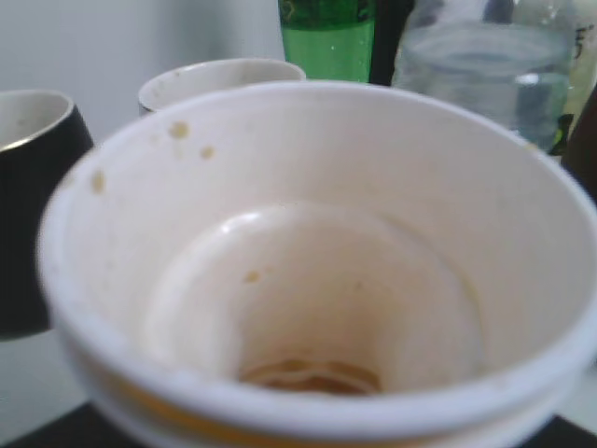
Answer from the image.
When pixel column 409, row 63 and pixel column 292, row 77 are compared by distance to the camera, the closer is pixel column 409, row 63.
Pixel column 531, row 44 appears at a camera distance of 0.148 m.
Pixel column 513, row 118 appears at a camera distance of 0.148 m.
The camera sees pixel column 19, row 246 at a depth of 0.193 m.
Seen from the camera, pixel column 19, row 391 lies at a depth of 0.184 m.
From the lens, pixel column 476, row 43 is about 0.148 m away.
